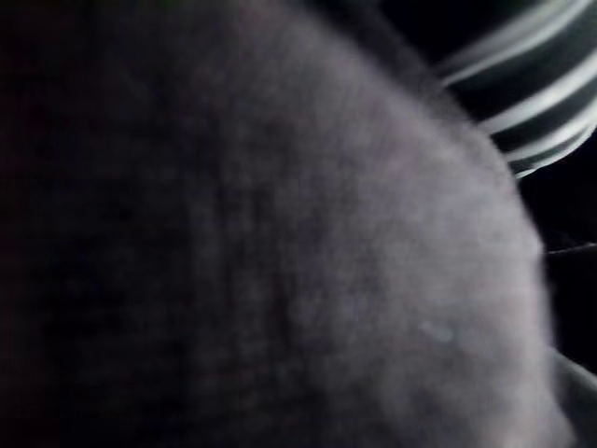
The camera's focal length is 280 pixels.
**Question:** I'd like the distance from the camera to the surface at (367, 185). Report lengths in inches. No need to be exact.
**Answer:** 2in or so.

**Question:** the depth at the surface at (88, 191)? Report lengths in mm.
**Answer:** Looks like 37mm.

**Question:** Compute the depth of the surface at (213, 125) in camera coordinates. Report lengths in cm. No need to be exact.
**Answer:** 5cm.

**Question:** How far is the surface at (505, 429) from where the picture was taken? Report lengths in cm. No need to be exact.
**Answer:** Looks like 7cm.

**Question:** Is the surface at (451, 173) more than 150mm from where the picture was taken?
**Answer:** no

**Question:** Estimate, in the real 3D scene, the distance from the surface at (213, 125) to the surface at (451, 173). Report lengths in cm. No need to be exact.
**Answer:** The distance is about 5cm.

